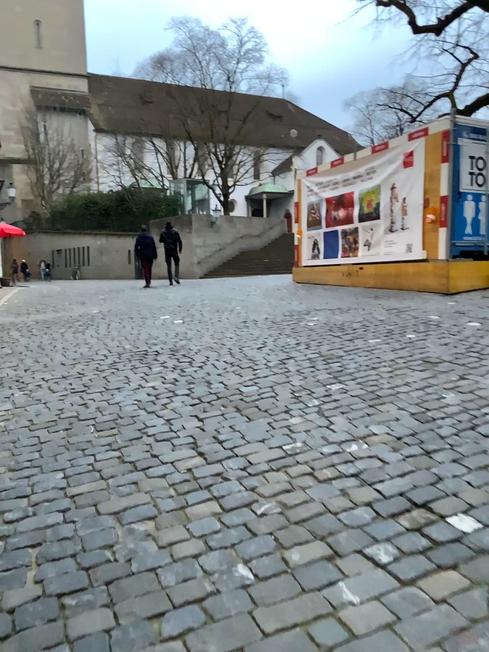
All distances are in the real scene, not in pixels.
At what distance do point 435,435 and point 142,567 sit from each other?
1.91m

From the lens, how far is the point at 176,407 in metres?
3.98

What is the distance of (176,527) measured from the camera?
2.36 metres

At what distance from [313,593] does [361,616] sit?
0.19 m

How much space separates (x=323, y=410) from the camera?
3.73m

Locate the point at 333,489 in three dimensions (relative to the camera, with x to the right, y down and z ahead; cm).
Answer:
(44, 83, 264)

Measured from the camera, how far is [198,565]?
2.08m

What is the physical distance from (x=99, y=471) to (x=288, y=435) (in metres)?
1.13

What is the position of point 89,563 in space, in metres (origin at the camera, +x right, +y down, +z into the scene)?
(-0.61, 0.96, 2.13)

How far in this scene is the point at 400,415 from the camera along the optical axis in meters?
3.55

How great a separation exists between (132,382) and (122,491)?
6.67 ft

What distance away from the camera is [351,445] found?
10.3ft

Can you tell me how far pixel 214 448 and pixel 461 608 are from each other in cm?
167

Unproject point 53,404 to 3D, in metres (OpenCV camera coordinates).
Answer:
(-1.46, 0.66, 4.16)

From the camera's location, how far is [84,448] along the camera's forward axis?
327 cm

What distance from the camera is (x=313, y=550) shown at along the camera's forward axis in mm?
2166

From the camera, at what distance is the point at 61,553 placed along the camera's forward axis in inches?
86.8
